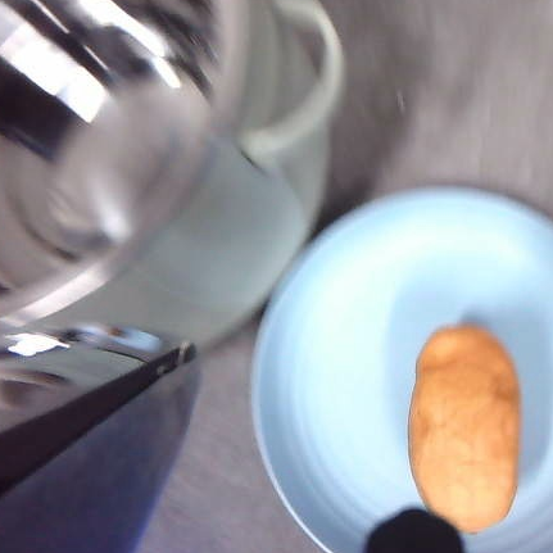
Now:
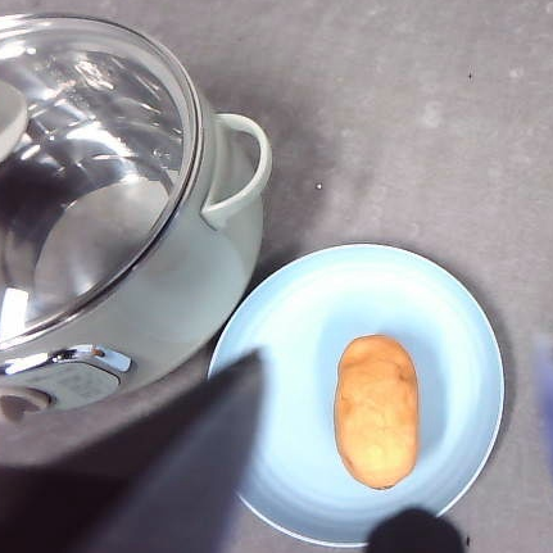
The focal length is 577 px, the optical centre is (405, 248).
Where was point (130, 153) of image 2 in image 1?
[158, 48]
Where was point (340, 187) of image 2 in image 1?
[429, 103]
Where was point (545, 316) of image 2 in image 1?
out of view
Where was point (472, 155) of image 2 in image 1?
out of view
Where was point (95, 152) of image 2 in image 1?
[115, 42]
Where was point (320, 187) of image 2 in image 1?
[401, 102]
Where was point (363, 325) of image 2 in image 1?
[449, 297]
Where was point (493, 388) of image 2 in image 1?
out of view
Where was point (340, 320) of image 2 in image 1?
[419, 288]
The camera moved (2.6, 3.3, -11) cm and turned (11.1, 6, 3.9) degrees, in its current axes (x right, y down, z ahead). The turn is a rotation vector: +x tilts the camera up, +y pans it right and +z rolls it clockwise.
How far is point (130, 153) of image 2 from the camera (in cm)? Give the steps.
Match in image 1: (158, 48)
Lens distortion: small
Without the rotation = (158, 48) rotated by (-11.1, -6, -3.9) degrees = (86, 179)
Shift in x = 86 − 130 = -44 px
Pixels from centre = 86 − 405 = -319 px
Depth = (focal length × move right − pixels from centre × move ahead) ÷ shift = (577 × 2.6 − (-319) × (-11)) ÷ (-44) = (1500.2 − 3509) ÷ (-44) = -2008.8 ÷ (-44) = 45.7 cm
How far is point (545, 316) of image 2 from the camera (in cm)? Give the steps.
Match in image 1: out of view, so can't triangulate
Depth by eye ≈ 42.2 cm
